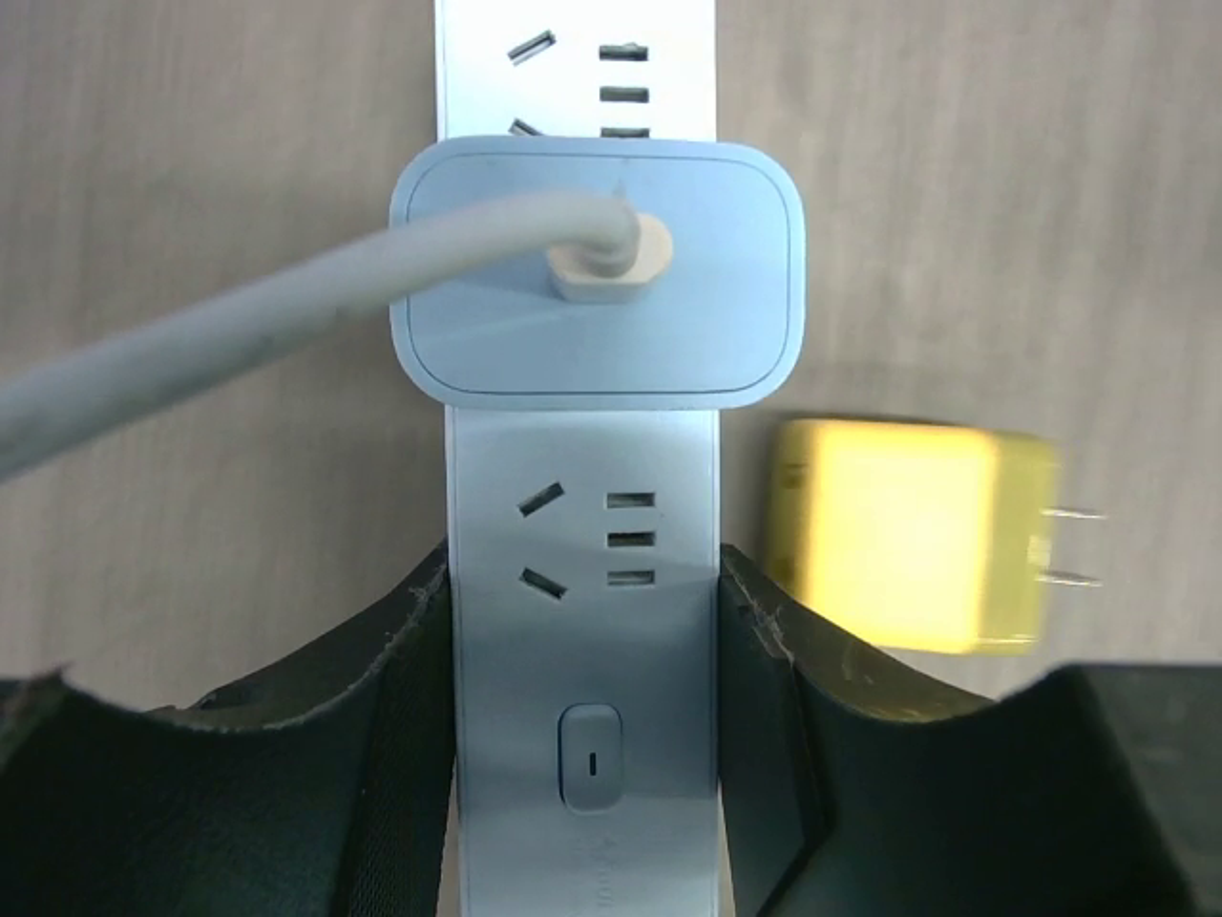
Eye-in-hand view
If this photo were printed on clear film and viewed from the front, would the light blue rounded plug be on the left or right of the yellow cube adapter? Left
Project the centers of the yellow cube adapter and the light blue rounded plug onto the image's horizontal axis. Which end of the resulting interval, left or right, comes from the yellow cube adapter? Right
